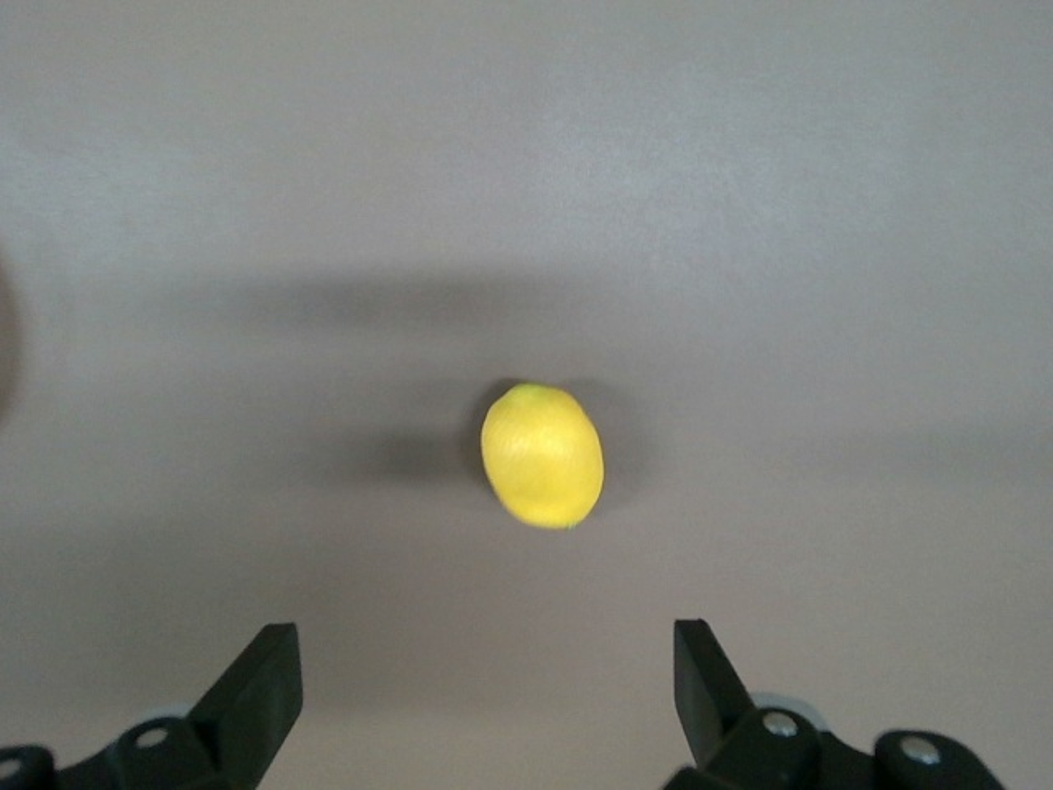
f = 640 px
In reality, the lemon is 2.4 inches wide.
